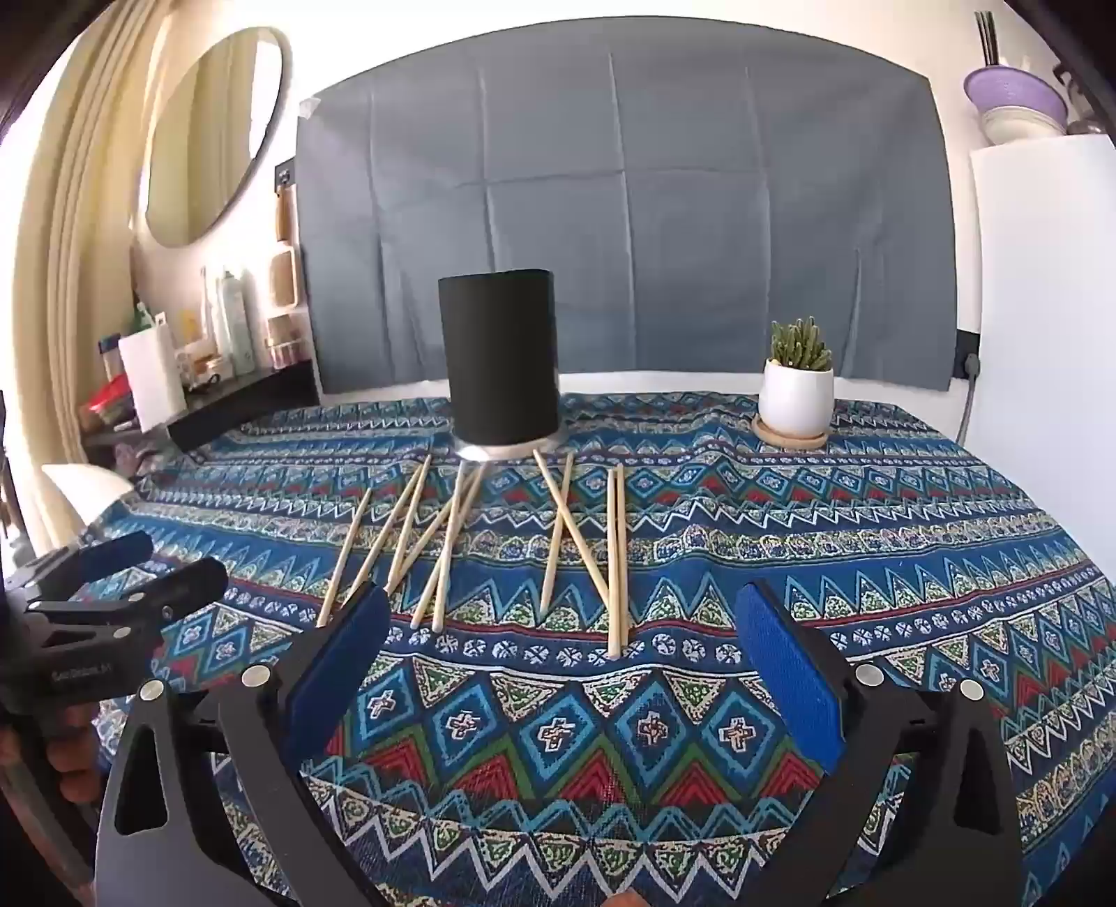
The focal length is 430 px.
- In a horizontally flipped, selfie-style version of this photo, is the white pot at (796, 401) on the right or left?
a. right b. left
- b. left
- Is a left pan the correct fix for the white pot at (796, 401) being off-centre?
a. yes b. no
- b. no
